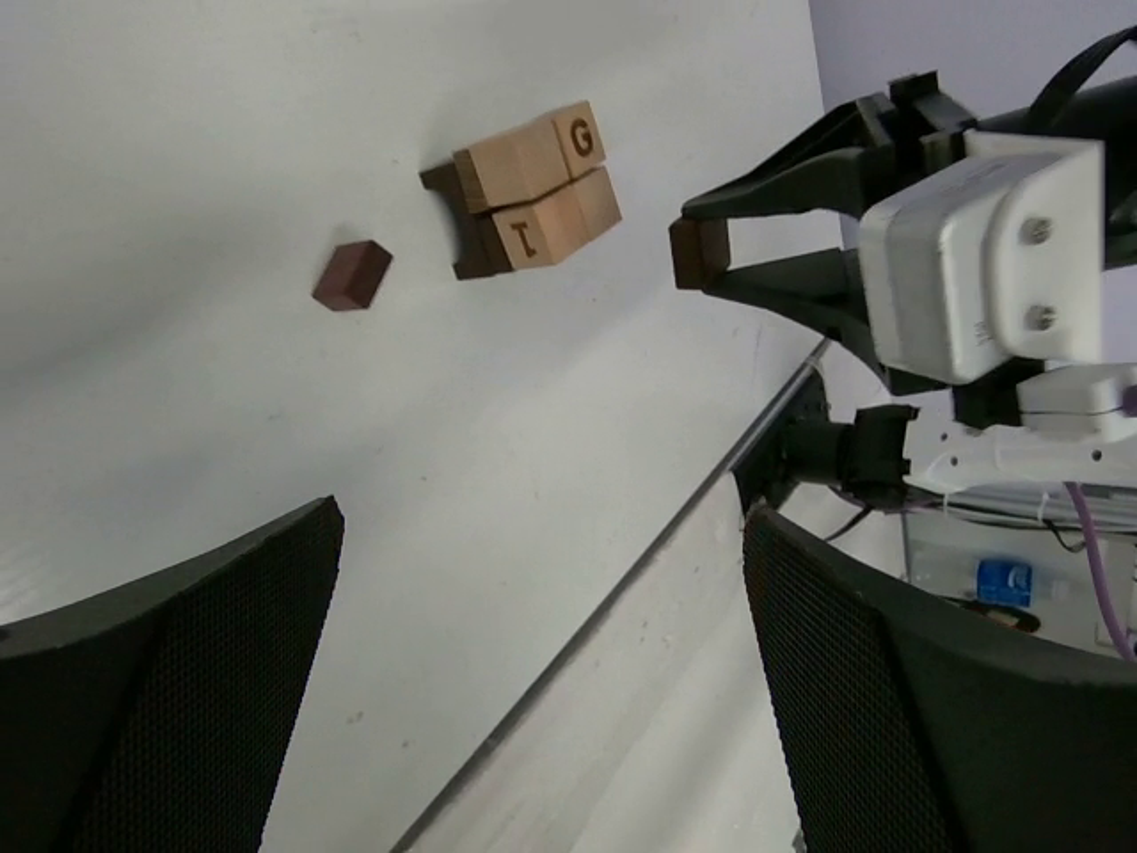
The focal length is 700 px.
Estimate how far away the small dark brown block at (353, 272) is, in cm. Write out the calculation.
True size ≈ 3.7 cm
Edge pixels: (334, 311), (370, 240)
Size in pixels = √((370 − 334)² + (311 − 240)²) = 80 px
Depth = focal length × true size / size in pixels = 700 × 3.7 / 80 = 32.4 cm
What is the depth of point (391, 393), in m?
0.357
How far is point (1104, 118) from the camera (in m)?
0.196
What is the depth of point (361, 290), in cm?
30.7
